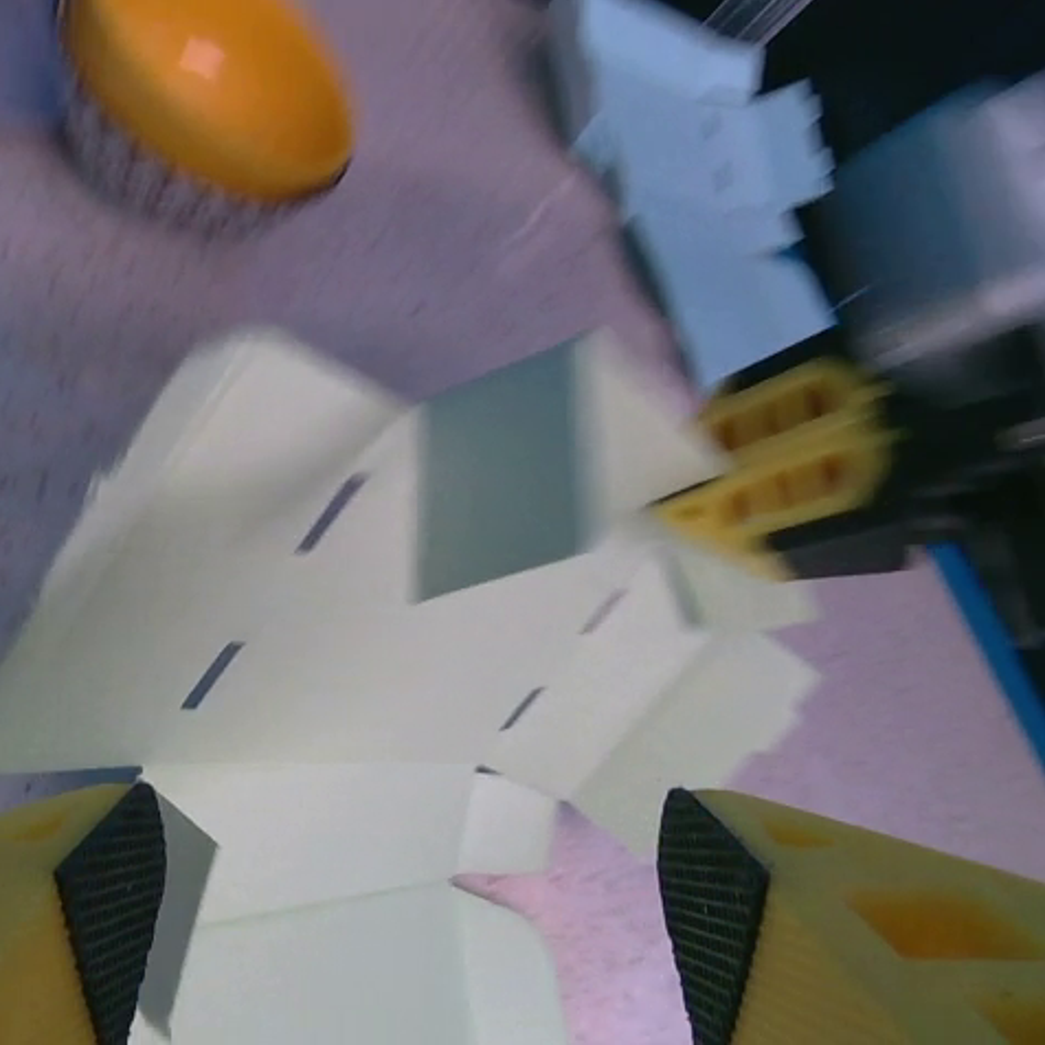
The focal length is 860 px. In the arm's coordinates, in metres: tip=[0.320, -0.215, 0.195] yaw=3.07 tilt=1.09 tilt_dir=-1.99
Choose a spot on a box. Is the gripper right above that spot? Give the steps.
Box: at (356, 628)
Going straight down, the gripper lands at: (36, 926)
Gap right in the picture ≈ 0.044 m
Gap up in the picture ≈ 0.065 m
Picture right, in the arm's axes = (cos(yaw), sin(yaw)) = (cos(3.07), sin(3.07)) = (-0.997, 0.072)
Picture up, in the arm's axes = (-sin(yaw), cos(yaw)) = (-0.072, -0.997)
Move = gap right * picture right + gap up * picture up = 0.044 * (-0.997, 0.072) + 0.065 * (-0.072, -0.997) = (-0.049, -0.062) m
Target = tip + move = (0.320, -0.215) + (-0.049, -0.062) = (0.271, -0.277) m
Distance to move = sqrt((-0.049)^2 + (-0.062)^2) = 0.079 m
Lined up (within 0.02 m)? 0.079 >= 0.02, so no
